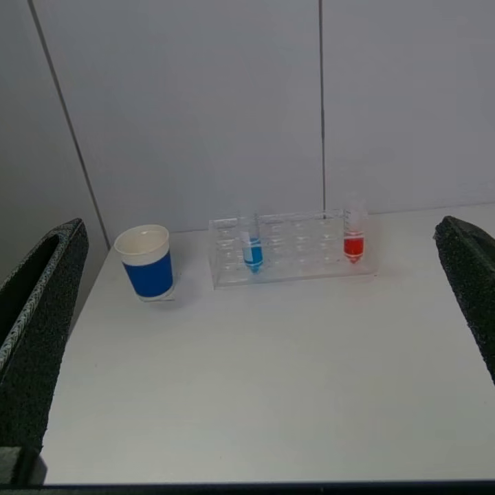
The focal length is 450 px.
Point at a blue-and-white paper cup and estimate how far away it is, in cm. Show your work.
Pixel: (147, 263)
Endpoints: (140, 226), (147, 300)
Size in pixels = sqrt((147 - 140)**2 + (300 - 226)**2) = 74 px
Actual size ~ 11.1 cm
Distance = focal length * actual size / size in pixels = 450 * 11.1 / 74 = 67.5 cm
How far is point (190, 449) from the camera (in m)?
0.450
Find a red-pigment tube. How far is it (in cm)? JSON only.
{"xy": [354, 245], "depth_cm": 63.1}
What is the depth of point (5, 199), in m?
0.845
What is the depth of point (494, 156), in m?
0.740
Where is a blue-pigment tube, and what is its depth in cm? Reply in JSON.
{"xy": [251, 253], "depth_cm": 66.3}
